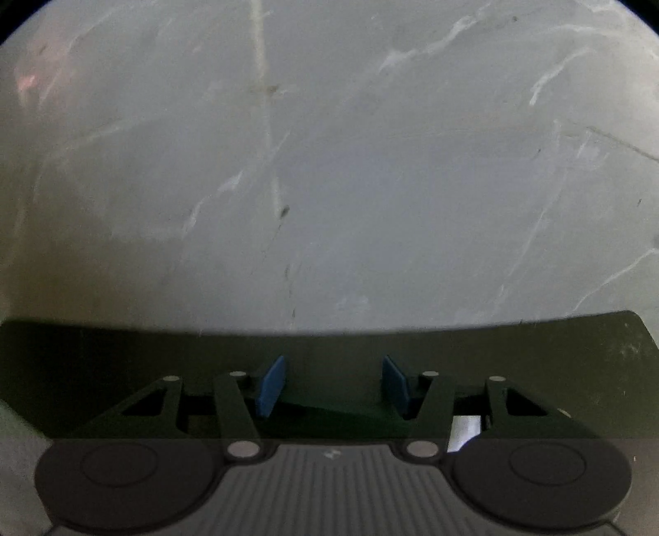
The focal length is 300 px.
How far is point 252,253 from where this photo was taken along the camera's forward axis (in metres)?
0.15

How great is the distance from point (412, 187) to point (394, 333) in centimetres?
9.0

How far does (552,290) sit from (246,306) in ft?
0.65

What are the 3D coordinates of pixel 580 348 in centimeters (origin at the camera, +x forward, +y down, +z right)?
(18.0, 4.9, 19.4)

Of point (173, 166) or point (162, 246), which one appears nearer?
point (173, 166)

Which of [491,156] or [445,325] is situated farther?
[445,325]

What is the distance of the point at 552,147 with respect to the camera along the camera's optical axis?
0.352 feet

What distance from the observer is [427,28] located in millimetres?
81

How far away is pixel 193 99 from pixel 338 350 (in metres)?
0.14

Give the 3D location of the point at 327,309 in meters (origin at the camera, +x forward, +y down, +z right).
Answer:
(0.176, 0.013, -0.002)

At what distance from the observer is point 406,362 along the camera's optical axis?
16.5 centimetres

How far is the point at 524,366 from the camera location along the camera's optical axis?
0.17m

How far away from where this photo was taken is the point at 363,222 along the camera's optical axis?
14.0cm

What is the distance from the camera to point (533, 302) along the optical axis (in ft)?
0.58

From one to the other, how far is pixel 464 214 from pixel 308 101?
0.09m

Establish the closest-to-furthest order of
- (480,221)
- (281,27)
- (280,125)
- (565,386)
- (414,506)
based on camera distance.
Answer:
(414,506)
(281,27)
(280,125)
(480,221)
(565,386)

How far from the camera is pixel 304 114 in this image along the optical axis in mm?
106

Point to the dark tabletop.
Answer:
(124,354)
